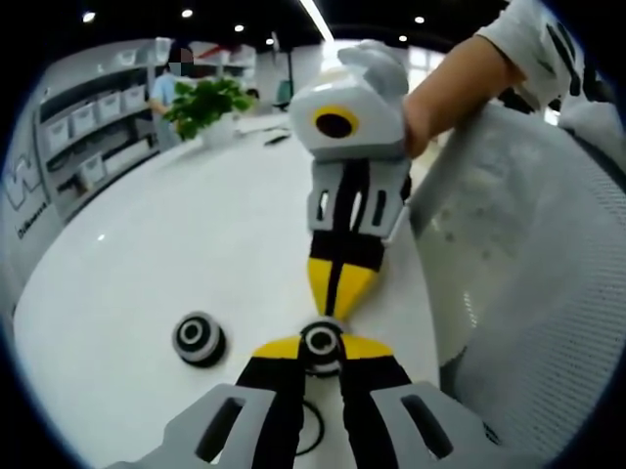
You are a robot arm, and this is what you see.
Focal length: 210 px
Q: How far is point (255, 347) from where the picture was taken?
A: 5.3 inches
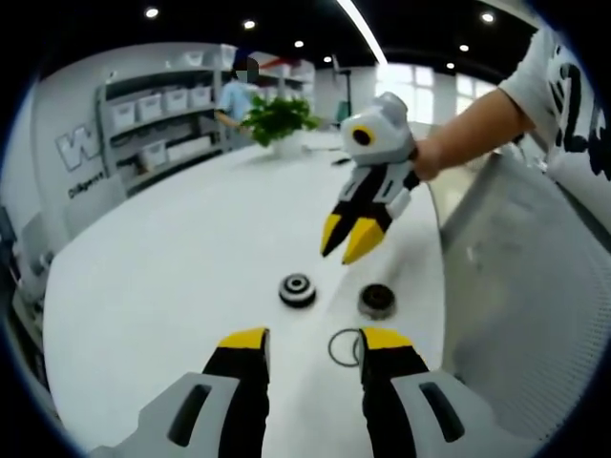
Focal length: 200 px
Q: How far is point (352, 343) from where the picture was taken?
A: 7.0 inches
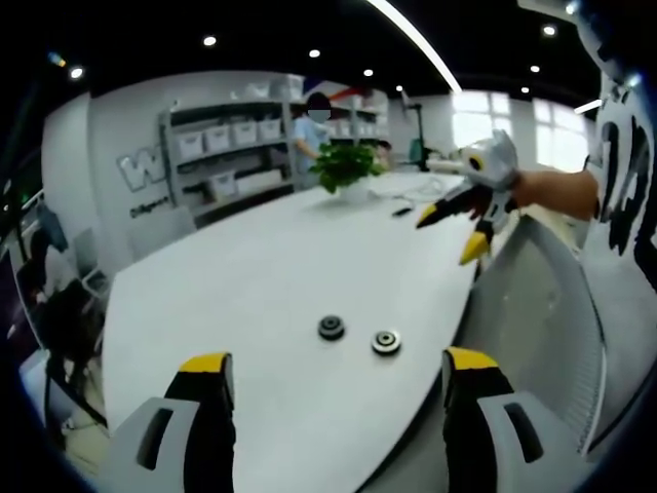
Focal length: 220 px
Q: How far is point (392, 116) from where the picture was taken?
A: 173.2 inches
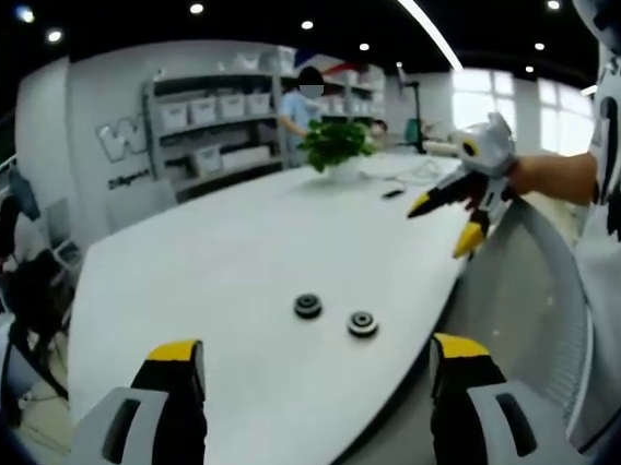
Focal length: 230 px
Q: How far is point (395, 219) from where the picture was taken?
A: 25.0 inches
